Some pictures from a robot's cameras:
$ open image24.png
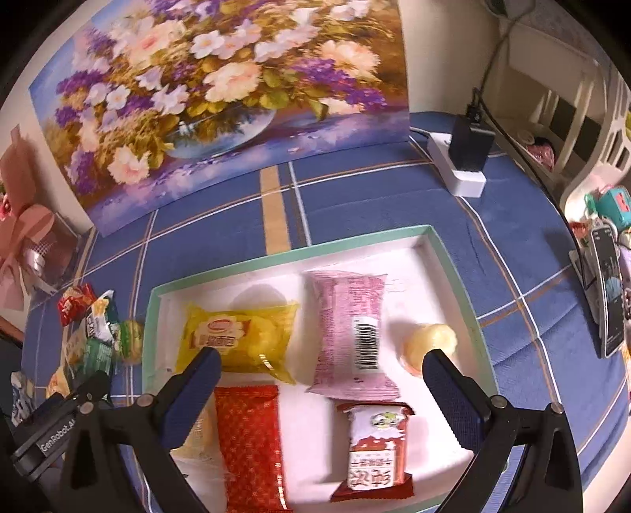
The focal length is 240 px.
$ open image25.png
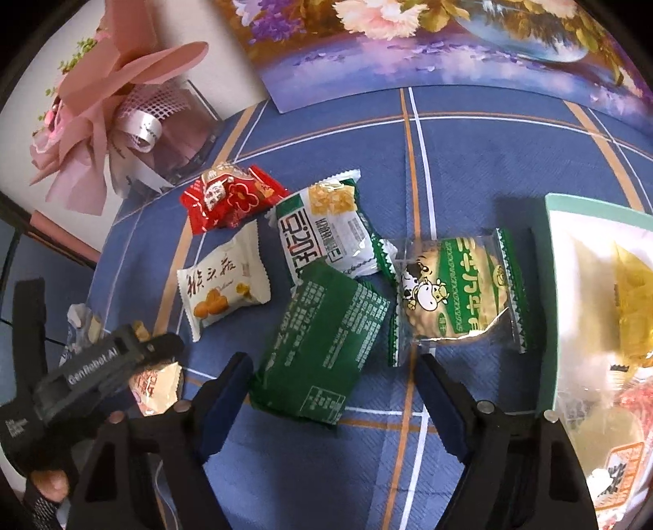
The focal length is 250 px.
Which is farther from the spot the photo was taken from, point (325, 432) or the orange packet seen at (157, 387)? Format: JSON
{"result": "orange packet seen at (157, 387)"}
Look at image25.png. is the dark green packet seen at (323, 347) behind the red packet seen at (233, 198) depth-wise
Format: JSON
{"result": false}
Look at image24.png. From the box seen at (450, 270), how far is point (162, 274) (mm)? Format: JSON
{"result_mm": 321}
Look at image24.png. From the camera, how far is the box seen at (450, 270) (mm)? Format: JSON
{"result_mm": 189}
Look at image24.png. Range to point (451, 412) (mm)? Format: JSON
{"result_mm": 72}
